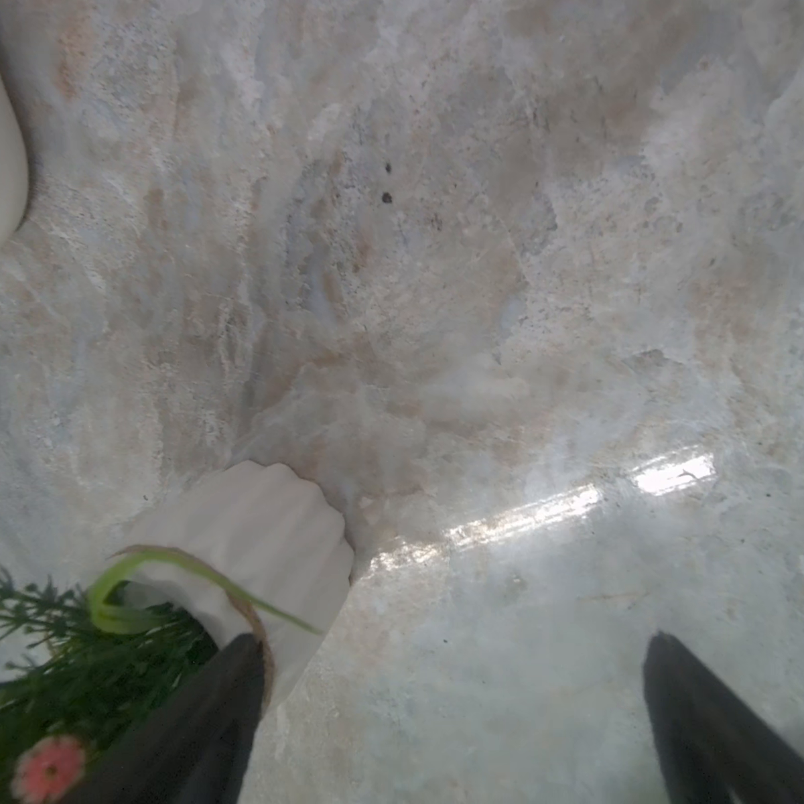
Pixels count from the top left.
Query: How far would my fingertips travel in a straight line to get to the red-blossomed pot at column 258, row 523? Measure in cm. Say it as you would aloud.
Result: fourteen centimetres
